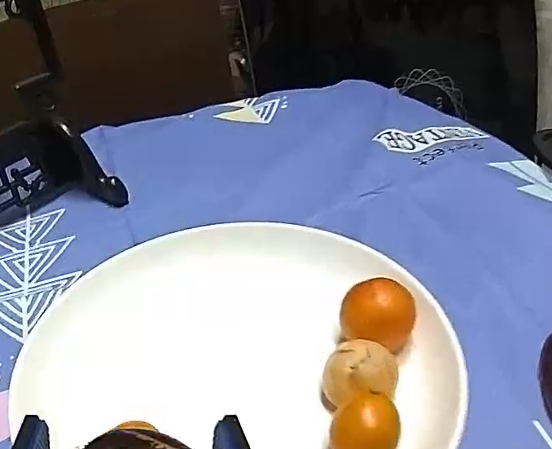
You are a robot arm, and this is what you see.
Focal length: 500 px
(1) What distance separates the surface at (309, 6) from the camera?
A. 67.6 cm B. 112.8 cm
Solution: B.
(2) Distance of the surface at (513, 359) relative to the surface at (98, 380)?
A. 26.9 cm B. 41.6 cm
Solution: A.
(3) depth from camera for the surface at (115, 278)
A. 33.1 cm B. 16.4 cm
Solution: A.
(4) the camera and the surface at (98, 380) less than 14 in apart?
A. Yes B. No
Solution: A.
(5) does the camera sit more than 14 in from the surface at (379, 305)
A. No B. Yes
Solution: A.
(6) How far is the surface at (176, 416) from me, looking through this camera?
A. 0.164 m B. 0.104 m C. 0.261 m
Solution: C.
